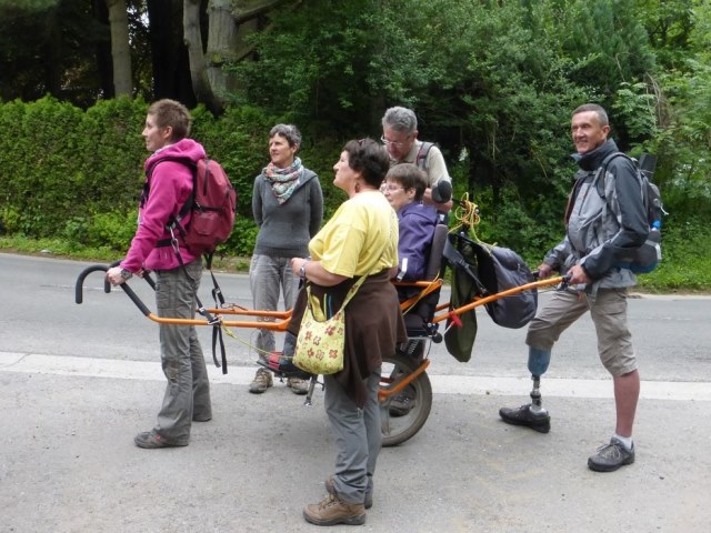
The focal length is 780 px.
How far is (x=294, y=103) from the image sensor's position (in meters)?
14.7

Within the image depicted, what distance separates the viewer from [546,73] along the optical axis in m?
15.1

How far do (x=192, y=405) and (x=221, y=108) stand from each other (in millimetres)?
12885

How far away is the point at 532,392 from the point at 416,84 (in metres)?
10.1

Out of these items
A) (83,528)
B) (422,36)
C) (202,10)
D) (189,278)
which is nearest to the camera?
(83,528)

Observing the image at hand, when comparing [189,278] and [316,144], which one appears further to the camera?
[316,144]

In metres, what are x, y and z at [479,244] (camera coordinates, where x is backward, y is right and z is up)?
(-4.65, 0.74, 0.13)

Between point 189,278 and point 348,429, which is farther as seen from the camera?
point 189,278

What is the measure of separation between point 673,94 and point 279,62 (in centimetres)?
797

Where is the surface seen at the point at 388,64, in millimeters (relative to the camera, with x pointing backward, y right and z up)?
(-14172, 595, 3663)

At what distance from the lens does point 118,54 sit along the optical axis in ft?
63.5

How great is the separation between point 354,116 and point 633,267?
449 inches

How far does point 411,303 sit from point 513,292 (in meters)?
0.60

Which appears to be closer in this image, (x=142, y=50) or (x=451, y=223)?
(x=451, y=223)

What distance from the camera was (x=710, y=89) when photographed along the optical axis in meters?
14.7

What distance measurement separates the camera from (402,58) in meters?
14.2

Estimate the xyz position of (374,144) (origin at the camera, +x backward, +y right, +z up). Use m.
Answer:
(-3.78, 0.09, 0.59)

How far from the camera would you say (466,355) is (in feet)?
15.9

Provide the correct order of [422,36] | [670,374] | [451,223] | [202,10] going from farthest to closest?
[202,10] → [422,36] → [451,223] → [670,374]

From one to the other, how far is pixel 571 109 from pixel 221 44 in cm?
737

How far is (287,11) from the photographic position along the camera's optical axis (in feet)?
49.2

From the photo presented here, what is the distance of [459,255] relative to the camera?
15.2ft

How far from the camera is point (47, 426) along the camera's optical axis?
4.88m
